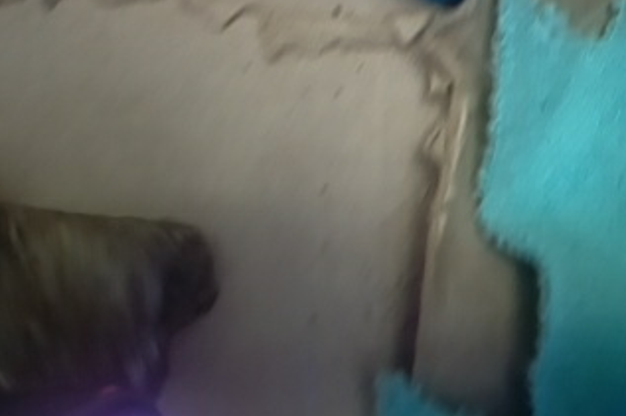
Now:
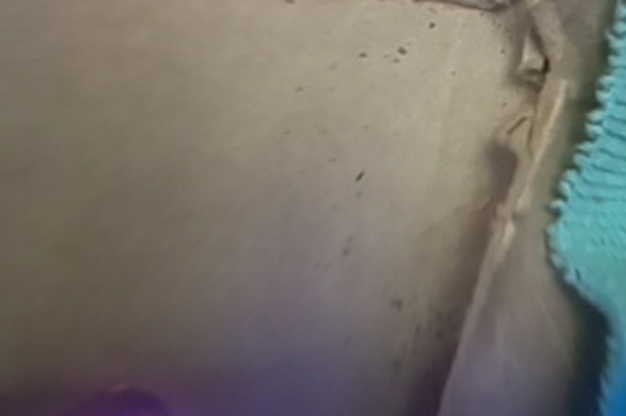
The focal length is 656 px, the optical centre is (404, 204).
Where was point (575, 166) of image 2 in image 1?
[485, 156]
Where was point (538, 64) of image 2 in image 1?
[443, 87]
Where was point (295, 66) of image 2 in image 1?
[259, 118]
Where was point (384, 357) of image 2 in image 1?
[368, 324]
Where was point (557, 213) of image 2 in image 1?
[479, 199]
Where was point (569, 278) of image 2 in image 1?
[499, 245]
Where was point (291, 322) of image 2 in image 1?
[293, 311]
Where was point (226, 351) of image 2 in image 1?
[248, 343]
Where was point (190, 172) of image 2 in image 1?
[195, 214]
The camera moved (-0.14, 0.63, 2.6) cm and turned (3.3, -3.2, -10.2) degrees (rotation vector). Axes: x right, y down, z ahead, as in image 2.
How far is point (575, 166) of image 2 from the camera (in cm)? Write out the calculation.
Match in image 1: (485, 156)
Lens distortion: small
Without the rotation = (485, 156) rotated by (-3.3, 3.2, 10.2) degrees = (526, 212)
Disparity in x = 526 - 575 = -49 px
Pixels from centre = 526 - 404 = 122 px
Depth = (focal length × move right - pixels from centre × move ahead) / disparity = (656 × (-0.14) - 122 × 2.6) / (-49) = (-91.84 - 317.2) / (-49) = -409.04 / (-49) = 8.3 cm
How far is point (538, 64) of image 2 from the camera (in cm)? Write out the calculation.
Match in image 1: (443, 87)
Lens distortion: small
Without the rotation = (443, 87) rotated by (-3.3, 3.2, 10.2) degrees = (496, 137)
Disparity in y = 137 - 64 = 73 px
Pixels from centre = 137 - 204 = -67 px
Depth = (focal length × move down - pixels from centre × move ahead) / disparity = (656 × 0.63 - (-67) × 2.6) / 73 = (413.28 - (-174.2)) / 73 = 587.48 / 73 = 8.0 cm
